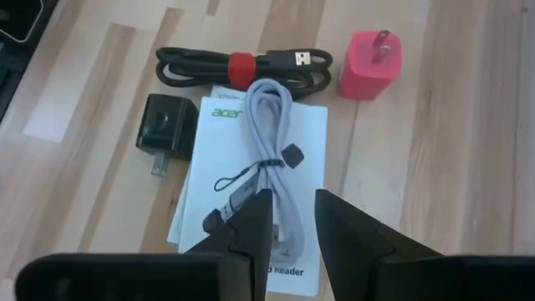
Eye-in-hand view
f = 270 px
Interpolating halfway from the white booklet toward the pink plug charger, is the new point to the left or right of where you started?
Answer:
right
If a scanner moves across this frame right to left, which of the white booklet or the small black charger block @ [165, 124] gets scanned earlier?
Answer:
the white booklet
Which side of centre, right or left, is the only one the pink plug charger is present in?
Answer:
right
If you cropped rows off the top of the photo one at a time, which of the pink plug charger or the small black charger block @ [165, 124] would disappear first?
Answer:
the pink plug charger
